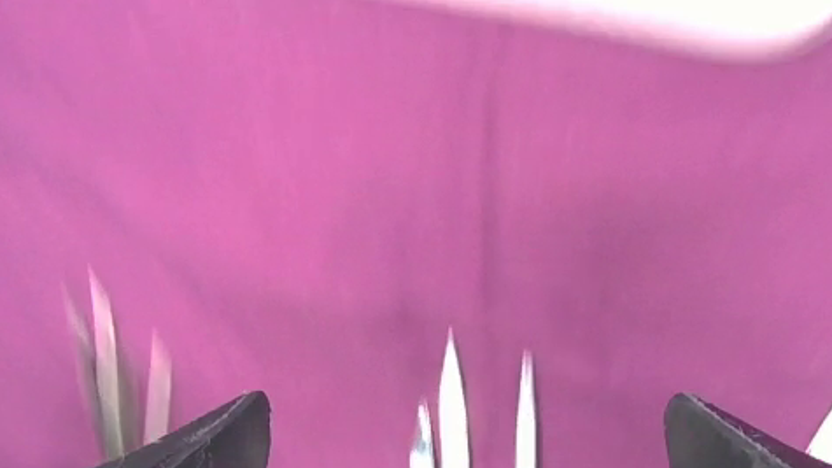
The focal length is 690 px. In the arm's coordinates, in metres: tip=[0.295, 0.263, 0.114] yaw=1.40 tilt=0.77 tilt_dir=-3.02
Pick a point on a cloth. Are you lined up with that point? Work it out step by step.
Cloth: at (305, 179)
Where the gripper would land if lowered straight down: (545, 344)
Offset right in the image ≈ -0.087 m
Offset up in the image ≈ 0.058 m
Image right, in the arm's axes = (cos(yaw), sin(yaw)) = (cos(1.40), sin(1.40)) = (0.170, 0.985)
Image up, in the arm's axes = (-sin(yaw), cos(yaw)) = (-0.985, 0.170)
Move = offset right · image right + offset up · image up = -0.087 · (0.170, 0.985) + 0.058 · (-0.985, 0.170) = (-0.072, -0.076) m
Goal = tip + move = (0.295, 0.263) + (-0.072, -0.076) = (0.223, 0.187) m
Length of the move = √((-0.072)² + (-0.076)²) = 0.105 m
Lined up (within 0.02 m)? 0.105 ≥ 0.02, so no
